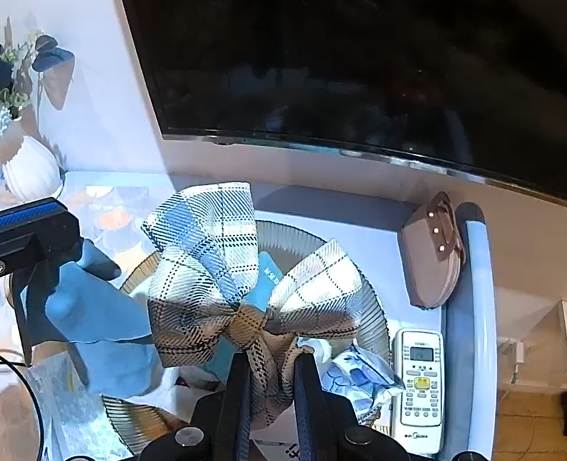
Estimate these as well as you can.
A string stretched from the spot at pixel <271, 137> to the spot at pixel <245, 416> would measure 26 centimeters.
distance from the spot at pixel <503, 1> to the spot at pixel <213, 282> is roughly 24 centimeters
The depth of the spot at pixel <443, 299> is 35 centimeters.
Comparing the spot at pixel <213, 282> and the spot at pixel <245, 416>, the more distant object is the spot at pixel <213, 282>.
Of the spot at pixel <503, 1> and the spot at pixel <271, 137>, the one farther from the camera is the spot at pixel <271, 137>.
